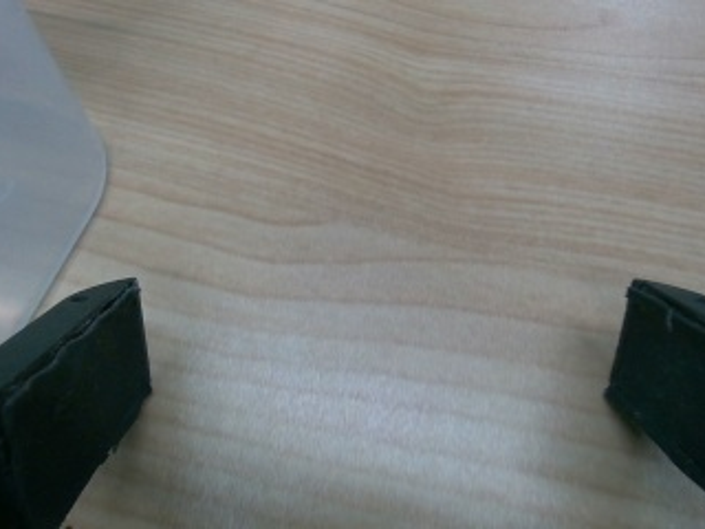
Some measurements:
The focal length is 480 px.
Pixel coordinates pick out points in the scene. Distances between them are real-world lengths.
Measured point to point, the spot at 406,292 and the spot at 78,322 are 6 centimetres apart.
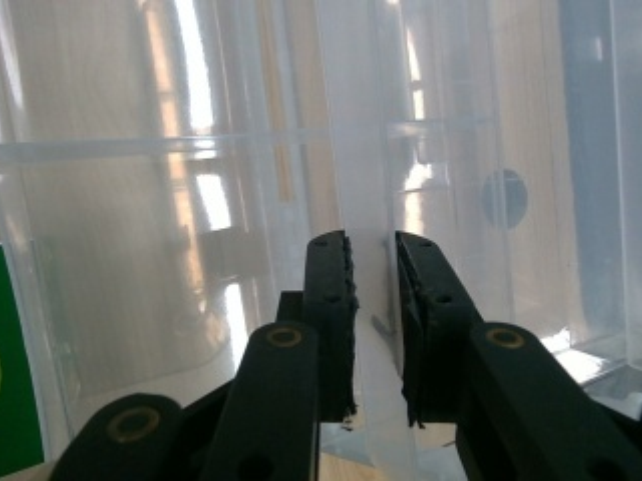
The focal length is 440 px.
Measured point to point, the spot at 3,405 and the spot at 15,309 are 3 centimetres apart.
